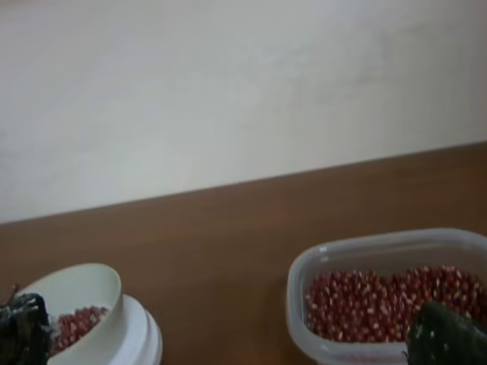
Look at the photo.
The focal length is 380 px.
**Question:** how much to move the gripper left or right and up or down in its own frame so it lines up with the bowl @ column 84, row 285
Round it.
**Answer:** 6 in left, then 7 in down

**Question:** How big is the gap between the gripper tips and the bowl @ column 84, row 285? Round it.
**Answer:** ~12 in

